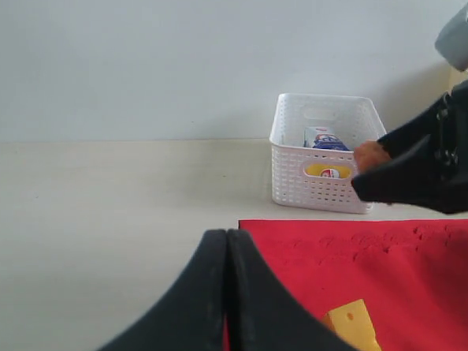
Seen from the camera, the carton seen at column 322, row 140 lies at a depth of 59.3 centimetres.
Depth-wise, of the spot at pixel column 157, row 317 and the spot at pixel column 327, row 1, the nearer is the spot at pixel column 157, row 317.
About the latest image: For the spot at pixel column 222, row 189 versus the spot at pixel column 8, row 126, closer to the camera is the spot at pixel column 222, row 189.
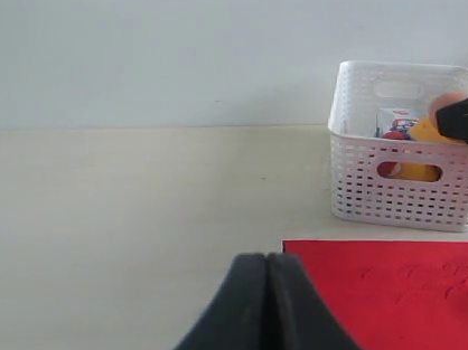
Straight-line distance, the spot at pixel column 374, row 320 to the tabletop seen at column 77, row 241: 26.3 centimetres.
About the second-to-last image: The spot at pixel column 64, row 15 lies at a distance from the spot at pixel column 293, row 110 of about 40.4 centimetres.
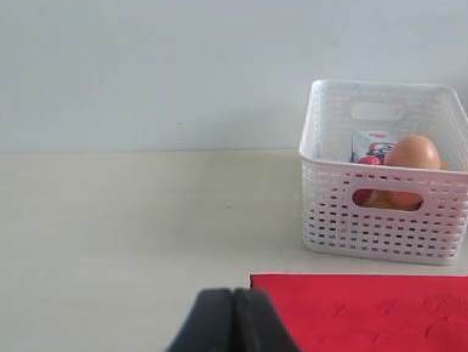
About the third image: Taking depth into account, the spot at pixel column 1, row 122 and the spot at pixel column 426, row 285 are 48.8 centimetres apart.
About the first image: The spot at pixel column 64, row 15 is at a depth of 60.2 centimetres.
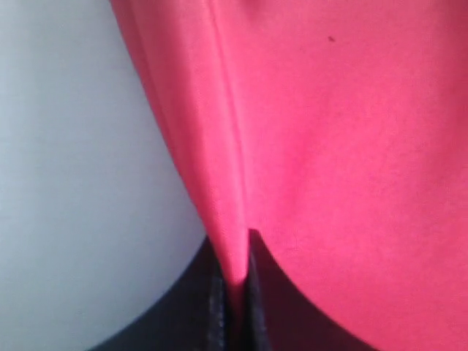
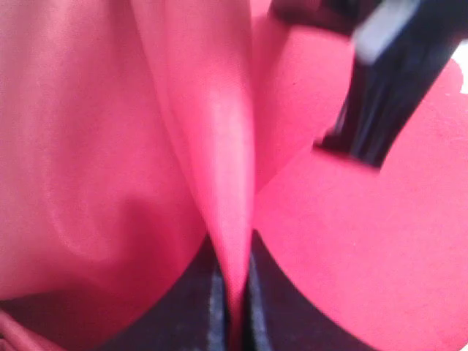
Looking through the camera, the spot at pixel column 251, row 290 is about 7.9 centimetres away.
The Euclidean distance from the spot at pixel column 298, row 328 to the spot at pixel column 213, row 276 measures 2.5 centimetres.
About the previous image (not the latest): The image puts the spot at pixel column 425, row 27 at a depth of 15.2 centimetres.
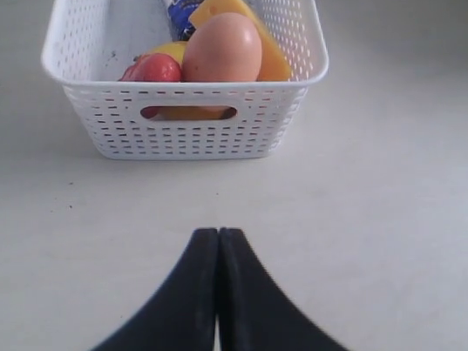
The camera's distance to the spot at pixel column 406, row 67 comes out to 35.4 centimetres.
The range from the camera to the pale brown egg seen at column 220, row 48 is 21.6 centimetres.
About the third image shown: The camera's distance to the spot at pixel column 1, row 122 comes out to 68.1 centimetres.
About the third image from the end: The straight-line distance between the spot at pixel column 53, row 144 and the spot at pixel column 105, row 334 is 7.4 centimetres.
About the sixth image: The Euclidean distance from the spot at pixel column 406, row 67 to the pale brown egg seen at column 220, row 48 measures 20.3 centimetres.
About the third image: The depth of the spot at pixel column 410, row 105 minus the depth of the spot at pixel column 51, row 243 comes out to 12.3 centimetres.
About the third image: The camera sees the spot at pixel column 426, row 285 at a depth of 46.4 centimetres.
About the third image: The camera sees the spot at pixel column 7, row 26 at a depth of 63.4 centimetres.
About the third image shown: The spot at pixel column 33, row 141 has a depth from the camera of 69.2 centimetres.
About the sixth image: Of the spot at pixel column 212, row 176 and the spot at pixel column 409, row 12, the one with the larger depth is the spot at pixel column 409, row 12.
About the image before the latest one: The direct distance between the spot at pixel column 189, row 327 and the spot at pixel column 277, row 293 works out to 2.2 centimetres.
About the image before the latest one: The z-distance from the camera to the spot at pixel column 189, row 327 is 6.4 centimetres.
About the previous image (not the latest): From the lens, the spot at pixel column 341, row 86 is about 21.9 centimetres away.
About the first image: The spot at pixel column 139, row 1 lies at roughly 59.3 centimetres from the camera.
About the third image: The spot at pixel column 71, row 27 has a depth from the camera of 63.6 centimetres.
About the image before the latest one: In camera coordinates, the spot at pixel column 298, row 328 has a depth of 6.5 centimetres.
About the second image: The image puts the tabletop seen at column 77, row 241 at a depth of 49.7 centimetres.
